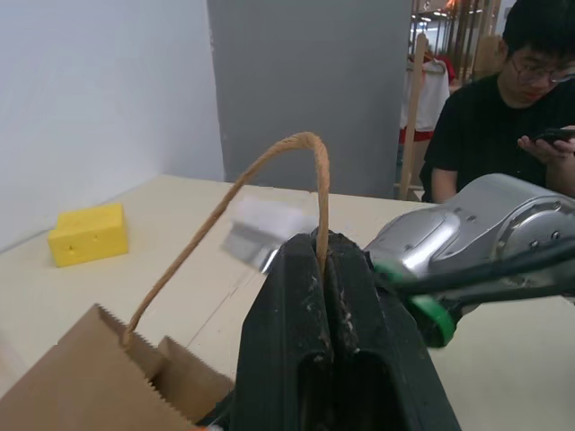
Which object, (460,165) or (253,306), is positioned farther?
(460,165)

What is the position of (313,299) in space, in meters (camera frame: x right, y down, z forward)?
(0.004, 0.015, 0.064)

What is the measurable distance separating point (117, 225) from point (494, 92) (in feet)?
2.96

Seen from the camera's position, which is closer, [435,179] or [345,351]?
[345,351]

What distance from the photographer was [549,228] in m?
0.18

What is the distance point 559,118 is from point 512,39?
22.5 cm

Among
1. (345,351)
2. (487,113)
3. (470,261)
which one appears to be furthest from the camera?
(487,113)

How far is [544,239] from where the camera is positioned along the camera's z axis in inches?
7.09

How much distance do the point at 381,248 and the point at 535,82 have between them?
34.31 inches

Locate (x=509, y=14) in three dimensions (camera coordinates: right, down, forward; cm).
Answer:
(51.2, -46.2, 82.0)

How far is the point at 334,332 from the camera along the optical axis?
6.2 centimetres

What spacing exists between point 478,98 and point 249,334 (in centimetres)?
100.8

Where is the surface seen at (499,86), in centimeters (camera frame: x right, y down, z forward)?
(51.9, -31.5, 87.3)

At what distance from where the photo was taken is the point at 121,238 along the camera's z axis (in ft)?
1.83

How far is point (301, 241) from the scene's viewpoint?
8.1 cm

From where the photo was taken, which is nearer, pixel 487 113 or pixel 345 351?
pixel 345 351

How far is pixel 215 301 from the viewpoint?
440 millimetres

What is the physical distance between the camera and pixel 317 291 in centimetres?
6.6

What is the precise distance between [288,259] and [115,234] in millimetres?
554

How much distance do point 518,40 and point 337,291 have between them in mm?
994

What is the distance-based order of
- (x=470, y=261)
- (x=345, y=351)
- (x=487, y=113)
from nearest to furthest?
(x=345, y=351) → (x=470, y=261) → (x=487, y=113)

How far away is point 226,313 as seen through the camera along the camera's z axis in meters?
0.42

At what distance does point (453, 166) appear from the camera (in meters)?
0.93
